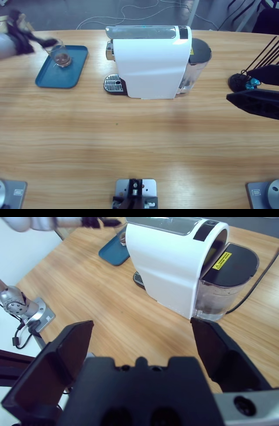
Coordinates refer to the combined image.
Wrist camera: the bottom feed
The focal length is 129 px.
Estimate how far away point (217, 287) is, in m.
0.222
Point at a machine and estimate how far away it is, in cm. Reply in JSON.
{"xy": [174, 265], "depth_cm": 24.9}
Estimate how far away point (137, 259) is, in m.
0.316
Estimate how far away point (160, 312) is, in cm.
41.9
